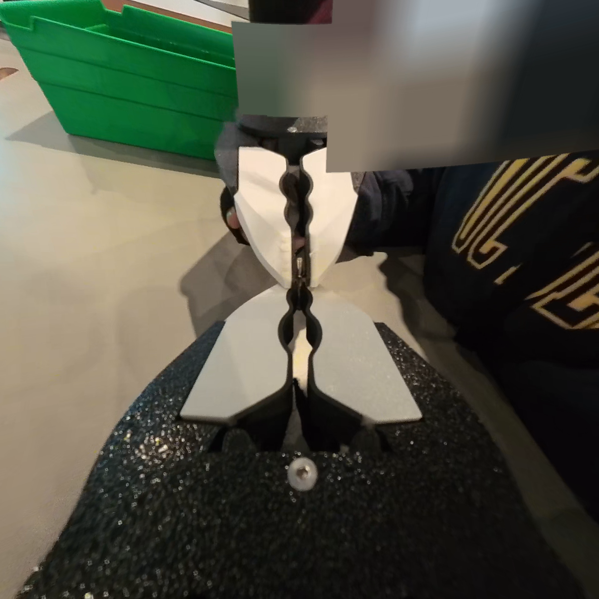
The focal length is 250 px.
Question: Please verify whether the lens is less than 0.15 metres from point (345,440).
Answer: Yep.

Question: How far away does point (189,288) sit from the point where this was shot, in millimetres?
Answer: 199

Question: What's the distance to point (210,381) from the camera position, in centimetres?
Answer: 7.3

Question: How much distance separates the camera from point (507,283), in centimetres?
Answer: 15.4

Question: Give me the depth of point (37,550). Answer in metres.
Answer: 0.102

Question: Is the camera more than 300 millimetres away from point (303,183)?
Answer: Nope.

